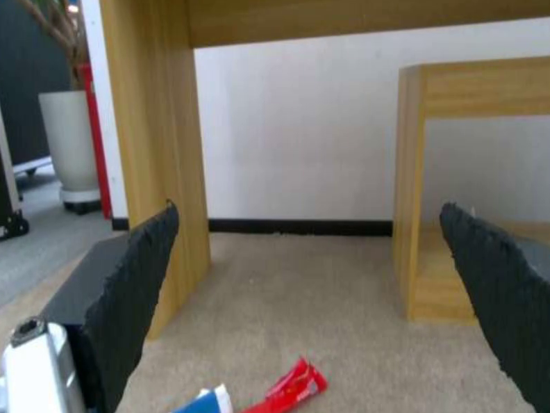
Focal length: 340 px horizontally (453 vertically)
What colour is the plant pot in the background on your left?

The plant pot is white.

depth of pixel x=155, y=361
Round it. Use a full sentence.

From where the picture was taken, pixel x=155, y=361 is about 77 centimetres away.

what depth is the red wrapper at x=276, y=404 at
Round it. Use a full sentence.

Looking through the camera, the red wrapper at x=276, y=404 is about 61 centimetres away.

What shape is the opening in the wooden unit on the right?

Roughly rectangular.

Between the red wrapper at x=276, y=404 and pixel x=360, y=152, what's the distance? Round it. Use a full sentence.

Between the red wrapper at x=276, y=404 and pixel x=360, y=152, the distance is 82 centimetres.

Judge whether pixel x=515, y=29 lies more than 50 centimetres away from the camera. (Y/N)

Y.

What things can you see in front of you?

I can see wooden furniture, a potted plant, a white wall, a red item and a blue and white item on the floor, and my dark gripper fingers.

